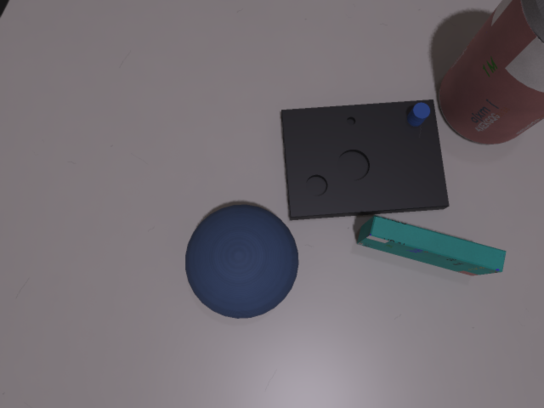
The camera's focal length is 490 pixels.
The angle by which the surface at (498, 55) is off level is 90°.
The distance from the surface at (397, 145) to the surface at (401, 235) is 3 inches.
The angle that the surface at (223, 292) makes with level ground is 38°.
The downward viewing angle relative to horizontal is 79°.
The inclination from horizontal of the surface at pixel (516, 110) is 90°.
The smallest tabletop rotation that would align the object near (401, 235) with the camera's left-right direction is 16°.
